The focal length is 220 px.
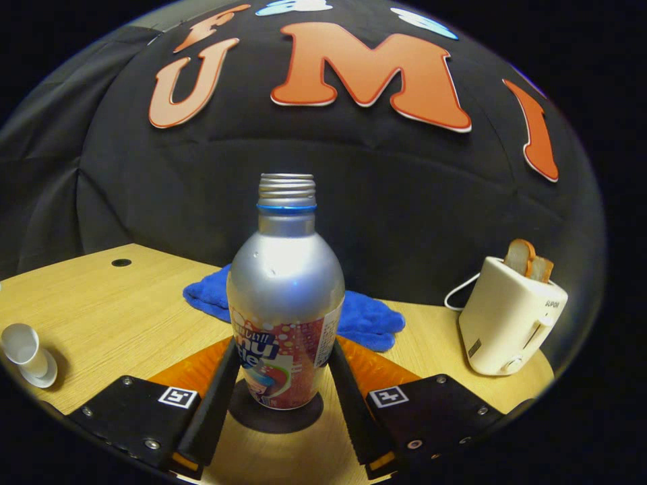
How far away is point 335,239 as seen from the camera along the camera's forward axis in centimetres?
40.0

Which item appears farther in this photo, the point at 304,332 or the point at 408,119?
the point at 408,119

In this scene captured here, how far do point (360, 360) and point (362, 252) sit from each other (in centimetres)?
30.3

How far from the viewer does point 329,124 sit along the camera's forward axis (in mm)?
318

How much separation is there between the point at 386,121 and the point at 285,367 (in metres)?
0.39

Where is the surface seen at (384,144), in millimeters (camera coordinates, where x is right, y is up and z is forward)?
(110, 184, 321)

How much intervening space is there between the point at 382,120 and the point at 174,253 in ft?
1.97

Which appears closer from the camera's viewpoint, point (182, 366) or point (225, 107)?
point (182, 366)

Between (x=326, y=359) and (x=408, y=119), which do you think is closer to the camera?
(x=326, y=359)

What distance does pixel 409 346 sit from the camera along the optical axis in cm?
29.2

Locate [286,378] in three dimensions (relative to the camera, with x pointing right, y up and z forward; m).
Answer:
(-0.017, -0.090, 0.101)

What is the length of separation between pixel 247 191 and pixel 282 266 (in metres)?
0.34

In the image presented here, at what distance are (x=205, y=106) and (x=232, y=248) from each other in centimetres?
37.1

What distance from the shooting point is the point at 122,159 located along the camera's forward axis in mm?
377

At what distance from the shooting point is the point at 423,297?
0.43 meters

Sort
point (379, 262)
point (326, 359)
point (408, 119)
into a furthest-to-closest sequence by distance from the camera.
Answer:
point (379, 262) > point (408, 119) > point (326, 359)

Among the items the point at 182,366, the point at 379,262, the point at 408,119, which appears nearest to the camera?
the point at 182,366

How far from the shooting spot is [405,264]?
40.5cm

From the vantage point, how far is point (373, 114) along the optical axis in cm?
30.1

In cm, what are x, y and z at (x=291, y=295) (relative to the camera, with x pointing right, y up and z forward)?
(-1.3, -2.5, 8.5)

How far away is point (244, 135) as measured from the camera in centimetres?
33.6

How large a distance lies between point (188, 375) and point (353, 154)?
37.9 cm

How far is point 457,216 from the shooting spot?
354 mm
